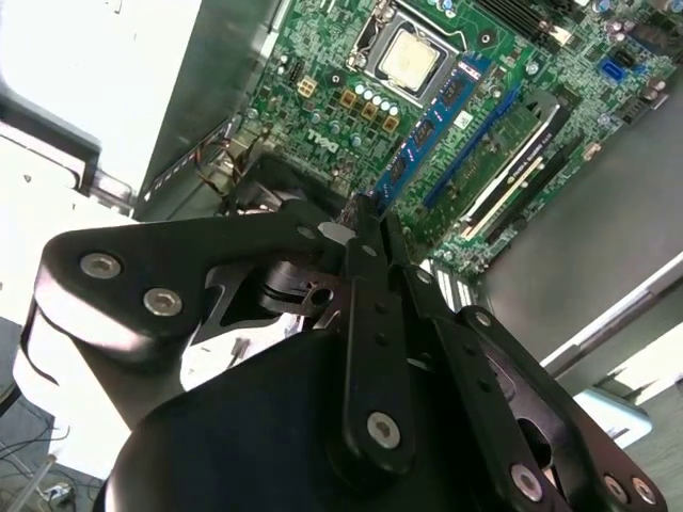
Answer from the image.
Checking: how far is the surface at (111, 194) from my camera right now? Approximately 212 millimeters.
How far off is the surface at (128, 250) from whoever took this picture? Approximately 80 millimeters.
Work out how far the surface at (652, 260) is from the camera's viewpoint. Approximately 208 millimeters.
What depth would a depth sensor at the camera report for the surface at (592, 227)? Approximately 276 millimeters.
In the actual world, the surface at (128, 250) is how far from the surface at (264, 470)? Approximately 48 millimeters.
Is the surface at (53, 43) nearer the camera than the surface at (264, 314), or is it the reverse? The surface at (264, 314).
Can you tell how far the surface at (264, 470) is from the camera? Approximately 59 millimeters.
